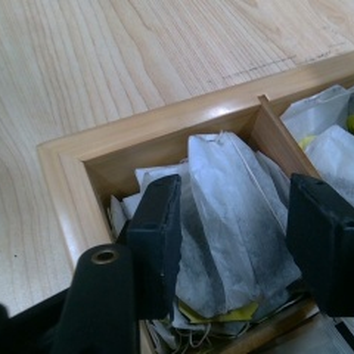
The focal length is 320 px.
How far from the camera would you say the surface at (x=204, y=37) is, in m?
approx. 0.241 m
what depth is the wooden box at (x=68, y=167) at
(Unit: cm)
approx. 10.3 cm
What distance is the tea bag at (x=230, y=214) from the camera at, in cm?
approx. 10.2 cm
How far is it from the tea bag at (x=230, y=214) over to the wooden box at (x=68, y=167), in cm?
approx. 5.3 cm
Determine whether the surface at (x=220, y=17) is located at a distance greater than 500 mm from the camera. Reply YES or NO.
NO
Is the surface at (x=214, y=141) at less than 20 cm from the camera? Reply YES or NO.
YES
